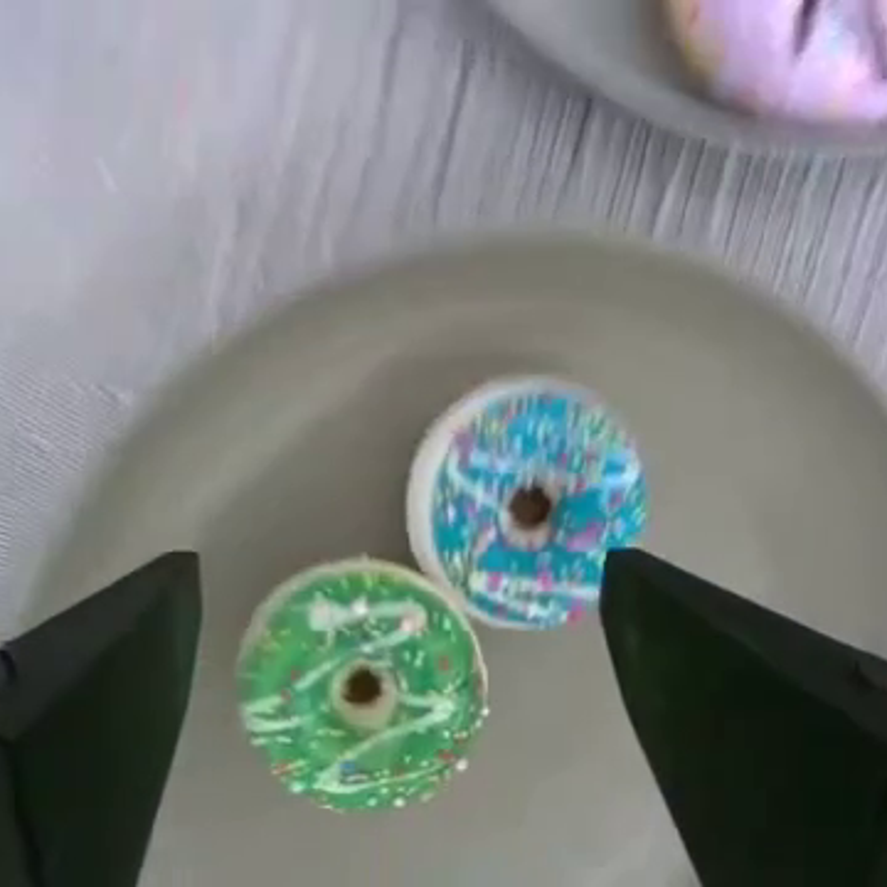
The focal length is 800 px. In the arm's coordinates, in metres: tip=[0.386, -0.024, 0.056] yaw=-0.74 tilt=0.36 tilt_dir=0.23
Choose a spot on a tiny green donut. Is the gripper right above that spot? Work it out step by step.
Tiny green donut: pixel (360, 688)
Spot straight below the gripper: (327, 527)
Error right in the image ~ 0.004 m
Error up in the image ~ -0.031 m
Image right, in the arm's axes = (cos(yaw), sin(yaw)) = (cos(-0.74), sin(-0.74)) = (0.738, -0.674)
Image up, in the arm's axes = (-sin(yaw), cos(yaw)) = (0.674, 0.738)
Move = error right * image right + error up * image up = 0.004 * (0.738, -0.674) + (-0.031) * (0.674, 0.738) = (-0.018, -0.026) m
Goal = tip + move = (0.386, -0.024) + (-0.018, -0.026) = (0.368, -0.050) m
Length of the move = sqrt((-0.018)**2 + (-0.026)**2) = 0.032 m
Lined up (within 0.02 m)? 0.032 >= 0.02, so no
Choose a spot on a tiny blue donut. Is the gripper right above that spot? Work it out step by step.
Tiny blue donut: pixel (528, 501)
Spot straight below the gripper: (327, 527)
Error right in the image ~ 0.038 m
Error up in the image ~ 0.005 m
Image right, in the arm's axes = (cos(yaw), sin(yaw)) = (cos(-0.74), sin(-0.74)) = (0.738, -0.674)
Image up, in the arm's axes = (-sin(yaw), cos(yaw)) = (0.674, 0.738)
Move = error right * image right + error up * image up = 0.038 * (0.738, -0.674) + 0.005 * (0.674, 0.738) = (0.031, -0.022) m
Goal = tip + move = (0.386, -0.024) + (0.031, -0.022) = (0.417, -0.046) m
Length of the move = sqrt(0.031**2 + (-0.022)**2) = 0.038 m
Lined up (within 0.02 m)? 0.038 >= 0.02, so no
